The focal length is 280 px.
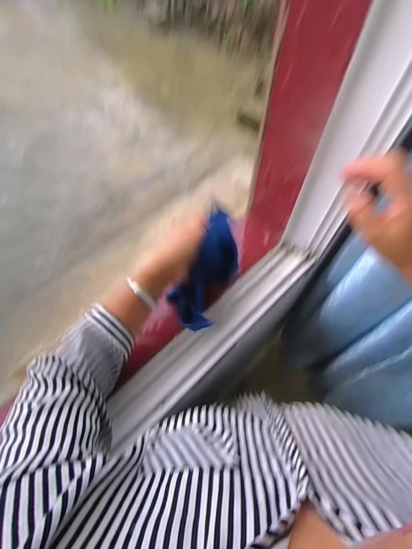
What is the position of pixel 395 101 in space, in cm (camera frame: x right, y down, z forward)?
(18.8, -17.2, 27.6)

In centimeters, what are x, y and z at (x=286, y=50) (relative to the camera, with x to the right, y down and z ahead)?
(9.2, -25.7, 31.9)

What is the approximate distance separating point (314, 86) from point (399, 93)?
0.311 ft

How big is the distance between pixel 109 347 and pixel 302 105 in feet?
1.28

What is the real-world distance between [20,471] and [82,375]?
10.6cm

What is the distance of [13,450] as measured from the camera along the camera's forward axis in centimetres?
23.9

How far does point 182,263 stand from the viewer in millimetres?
383

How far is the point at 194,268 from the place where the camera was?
1.312ft

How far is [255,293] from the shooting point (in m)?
0.48

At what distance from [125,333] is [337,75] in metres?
0.39

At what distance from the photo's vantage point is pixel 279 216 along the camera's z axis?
1.676 feet

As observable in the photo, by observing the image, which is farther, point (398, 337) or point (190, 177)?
point (190, 177)

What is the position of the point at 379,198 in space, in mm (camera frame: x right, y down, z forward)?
(169, -74, 270)

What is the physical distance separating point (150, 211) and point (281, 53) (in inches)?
63.11

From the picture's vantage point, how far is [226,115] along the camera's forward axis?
88.43 inches

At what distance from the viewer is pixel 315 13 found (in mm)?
276

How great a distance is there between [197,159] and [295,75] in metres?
1.88

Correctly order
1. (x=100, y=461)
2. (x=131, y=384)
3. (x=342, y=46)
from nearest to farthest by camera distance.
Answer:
(x=100, y=461) < (x=342, y=46) < (x=131, y=384)

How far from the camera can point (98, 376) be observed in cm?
33.0

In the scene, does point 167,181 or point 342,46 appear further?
point 167,181

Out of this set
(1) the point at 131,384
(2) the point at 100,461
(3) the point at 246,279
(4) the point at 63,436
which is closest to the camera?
(2) the point at 100,461

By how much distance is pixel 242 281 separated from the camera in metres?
0.49

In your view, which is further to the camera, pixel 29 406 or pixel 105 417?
pixel 105 417
